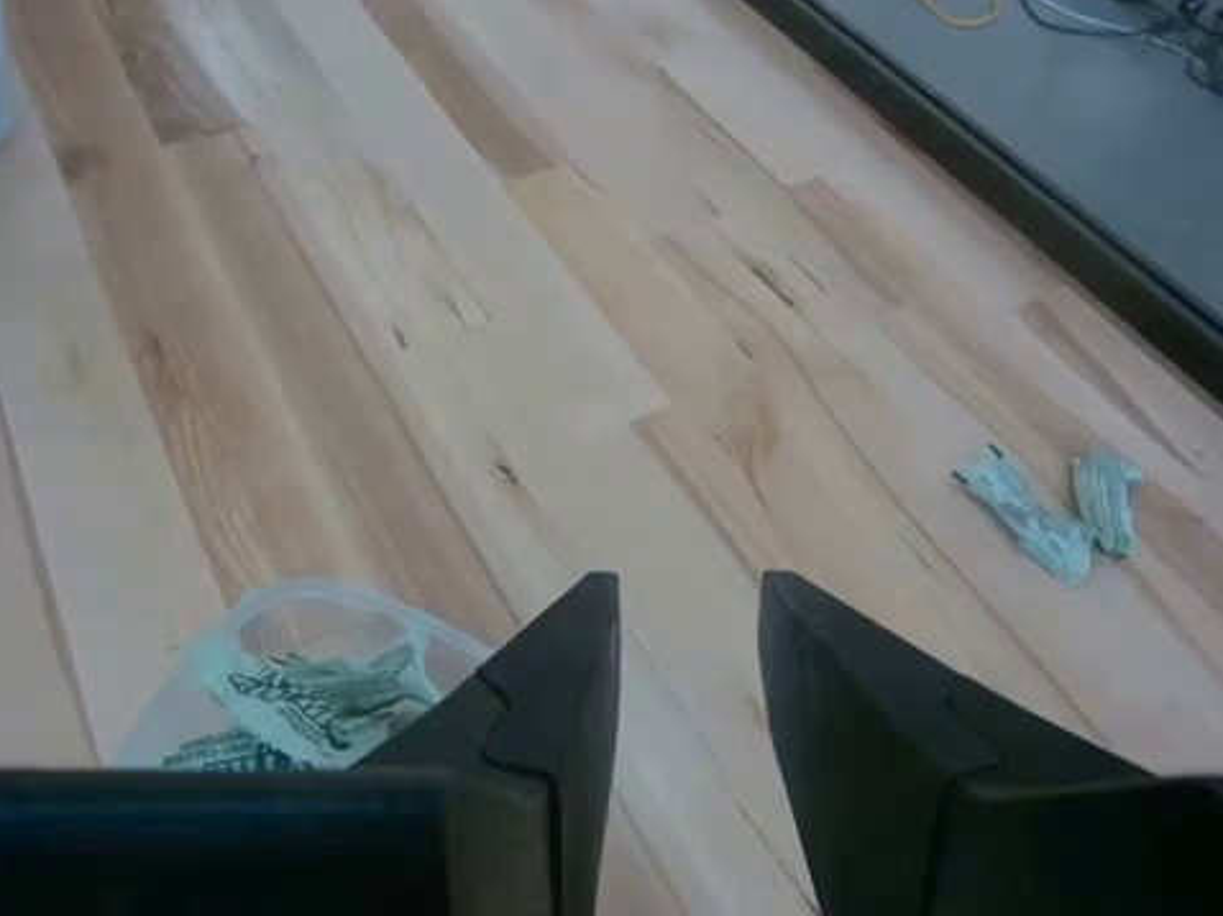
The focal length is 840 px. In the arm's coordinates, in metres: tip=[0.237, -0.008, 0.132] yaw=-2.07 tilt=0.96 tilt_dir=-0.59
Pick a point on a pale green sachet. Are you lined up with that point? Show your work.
Pale green sachet: pixel (1055, 541)
Spot straight below the gripper: (578, 827)
Error right in the image ≈ 0.178 m
Error up in the image ≈ 0.104 m
Image right, in the arm's axes = (cos(yaw), sin(yaw)) = (cos(-2.07), sin(-2.07)) = (-0.479, -0.878)
Image up, in the arm's axes = (-sin(yaw), cos(yaw)) = (0.878, -0.479)
Move = error right × image right + error up × image up = 0.178 × (-0.479, -0.878) + 0.104 × (0.878, -0.479) = (0.006, -0.206) m
New position = tip + move = (0.237, -0.008) + (0.006, -0.206) = (0.243, -0.214) m
Distance to move = √(0.006² + (-0.206)²) = 0.206 m
Lined up (within 0.02 m)? 0.206 ≥ 0.02, so no
